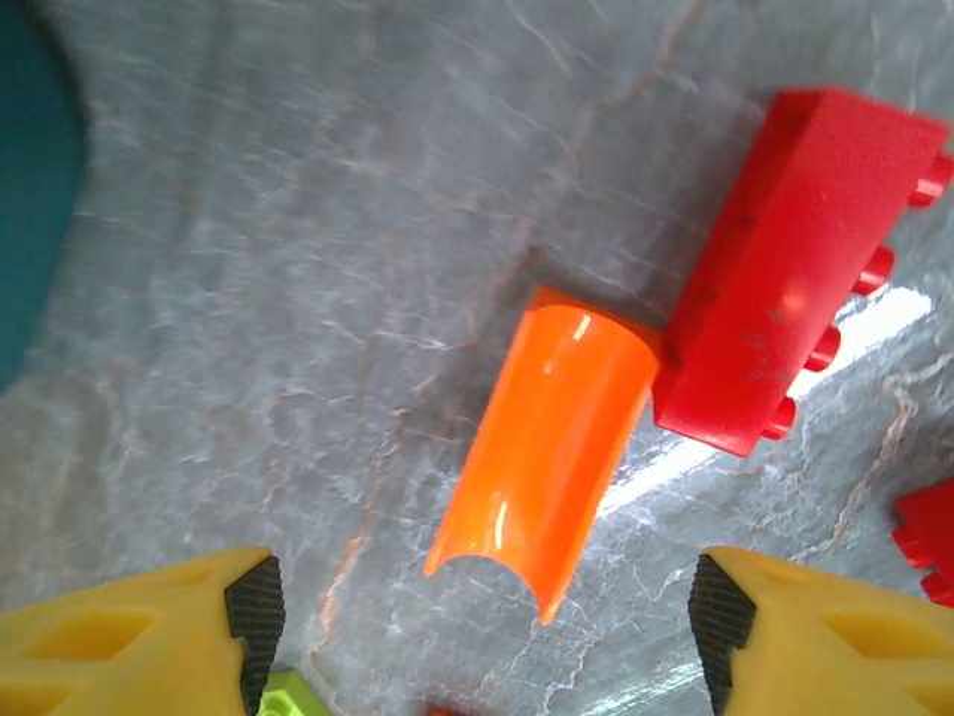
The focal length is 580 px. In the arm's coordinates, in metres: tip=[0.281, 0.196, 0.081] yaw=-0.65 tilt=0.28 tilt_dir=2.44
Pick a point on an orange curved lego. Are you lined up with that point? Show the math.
Orange curved lego: at (582, 366)
Spot straight below the gripper: (539, 424)
Error right in the picture: about 0.008 m
Error up in the picture: about 0.013 m
Picture right, in the arm's axes = (cos(yaw), sin(yaw)) = (cos(-0.65), sin(-0.65)) = (0.796, -0.605)
Picture up, in the arm's axes = (-sin(yaw), cos(yaw)) = (0.605, 0.796)
Move = error right * picture right + error up * picture up = 0.008 * (0.796, -0.605) + 0.013 * (0.605, 0.796) = (0.014, 0.006) m
Goal = tip + move = (0.281, 0.196) + (0.014, 0.006) = (0.295, 0.202) m
Distance to move = sqrt(0.014^2 + 0.006^2) = 0.015 m
Lined up (within 0.02 m)? 0.015 < 0.02, so yes
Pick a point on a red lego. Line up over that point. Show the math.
Red lego: at (839, 160)
Spot straight below the gripper: (539, 424)
Error right in the picture: about 0.046 m
Error up in the picture: about 0.062 m
Picture right, in the arm's axes = (cos(yaw), sin(yaw)) = (cos(-0.65), sin(-0.65)) = (0.796, -0.605)
Picture up, in the arm's axes = (-sin(yaw), cos(yaw)) = (0.605, 0.796)
Move = error right * picture right + error up * picture up = 0.046 * (0.796, -0.605) + 0.062 * (0.605, 0.796) = (0.074, 0.022) m
Goal = tip + move = (0.281, 0.196) + (0.074, 0.022) = (0.355, 0.218) m
Distance to move = sqrt(0.074^2 + 0.022^2) = 0.077 m
Lined up already (within 0.02 m)? 0.077 >= 0.02, so no
